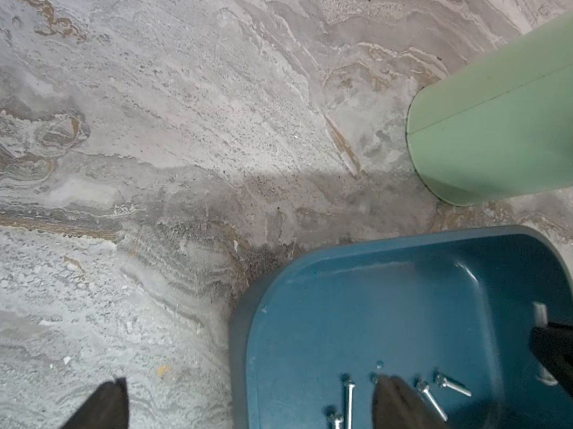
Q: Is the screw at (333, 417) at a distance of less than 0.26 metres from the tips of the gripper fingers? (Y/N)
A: Y
